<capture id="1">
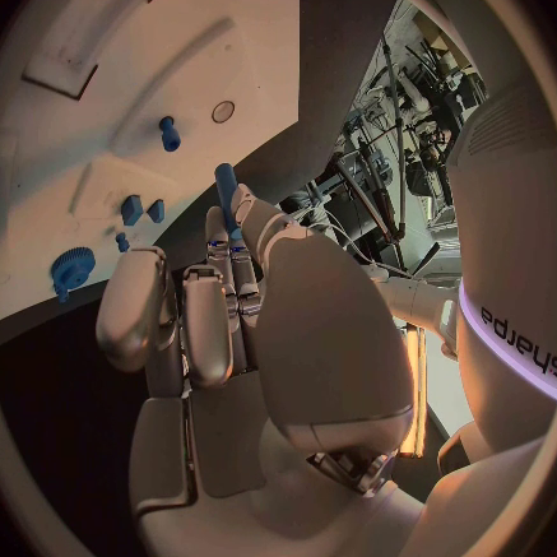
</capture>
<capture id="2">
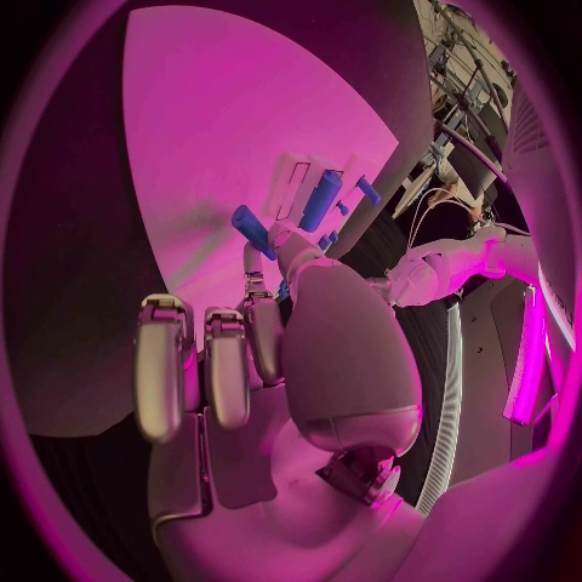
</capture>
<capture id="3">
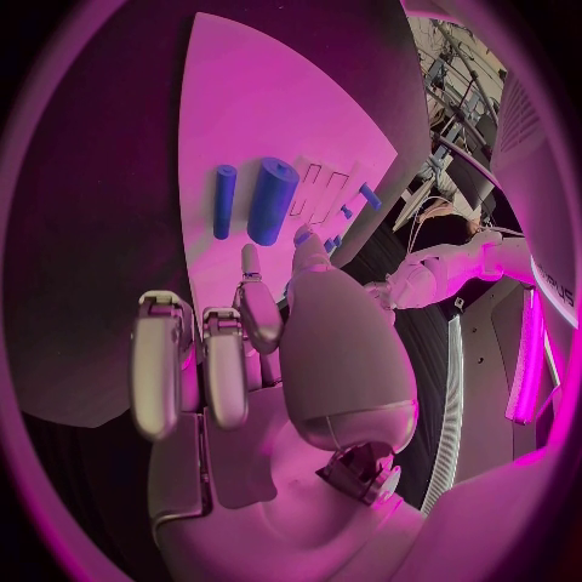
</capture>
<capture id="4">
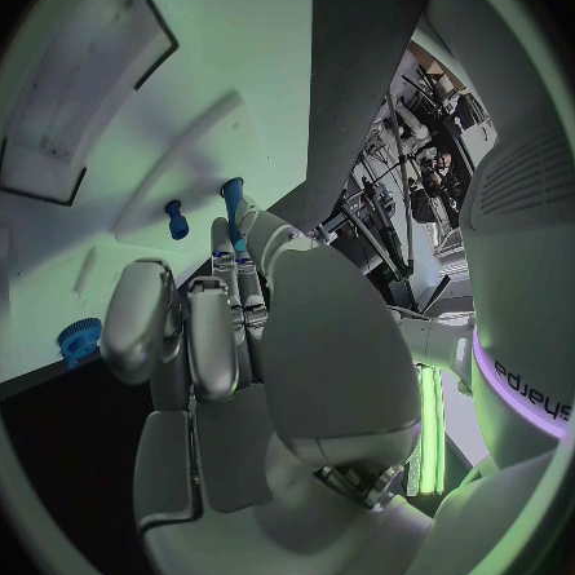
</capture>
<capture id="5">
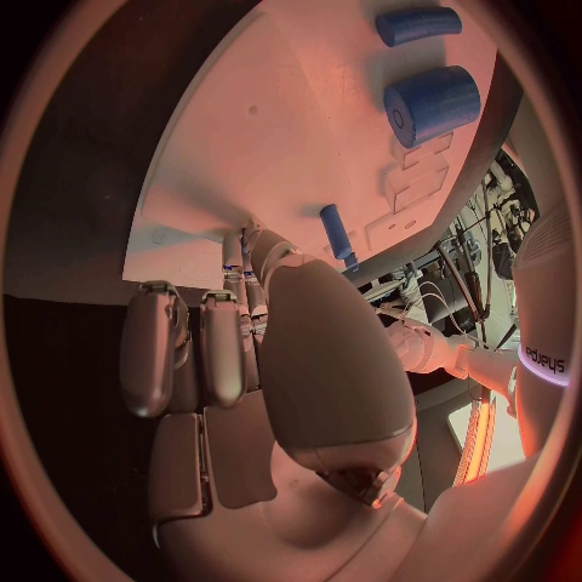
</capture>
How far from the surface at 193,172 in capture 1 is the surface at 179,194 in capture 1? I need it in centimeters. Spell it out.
four centimetres

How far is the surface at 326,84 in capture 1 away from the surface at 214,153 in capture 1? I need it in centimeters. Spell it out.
sixteen centimetres

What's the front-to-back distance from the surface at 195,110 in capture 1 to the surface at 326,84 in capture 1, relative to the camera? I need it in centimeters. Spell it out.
six centimetres

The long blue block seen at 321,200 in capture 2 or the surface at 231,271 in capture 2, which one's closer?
the long blue block seen at 321,200 in capture 2

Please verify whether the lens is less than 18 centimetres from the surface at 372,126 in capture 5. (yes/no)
yes

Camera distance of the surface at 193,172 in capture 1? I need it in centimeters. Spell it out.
eighteen centimetres

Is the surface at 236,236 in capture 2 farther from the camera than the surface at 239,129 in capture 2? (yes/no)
yes

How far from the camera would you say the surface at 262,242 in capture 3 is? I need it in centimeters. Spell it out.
fifteen centimetres

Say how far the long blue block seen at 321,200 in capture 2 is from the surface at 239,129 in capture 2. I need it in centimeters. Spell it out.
ten centimetres

